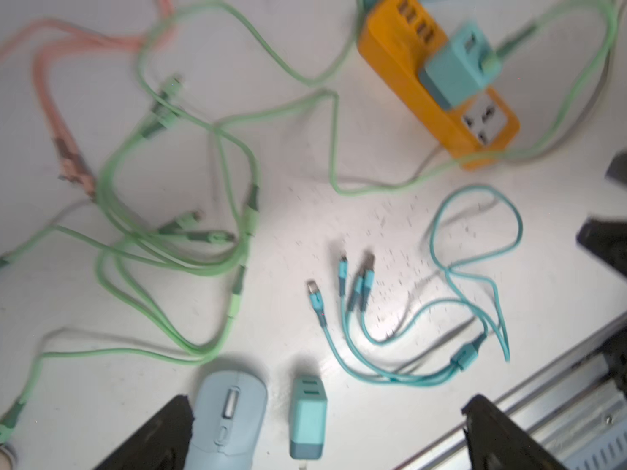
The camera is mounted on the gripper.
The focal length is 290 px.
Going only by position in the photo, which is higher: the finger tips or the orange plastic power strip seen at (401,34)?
the orange plastic power strip seen at (401,34)

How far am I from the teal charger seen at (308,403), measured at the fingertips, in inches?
5.7 inches

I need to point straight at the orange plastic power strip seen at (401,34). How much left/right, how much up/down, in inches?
2.6 inches right, 5.1 inches up

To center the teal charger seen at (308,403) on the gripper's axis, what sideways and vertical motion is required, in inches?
0.5 inches left, 4.5 inches down

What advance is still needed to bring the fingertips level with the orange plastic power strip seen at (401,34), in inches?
9.1 inches

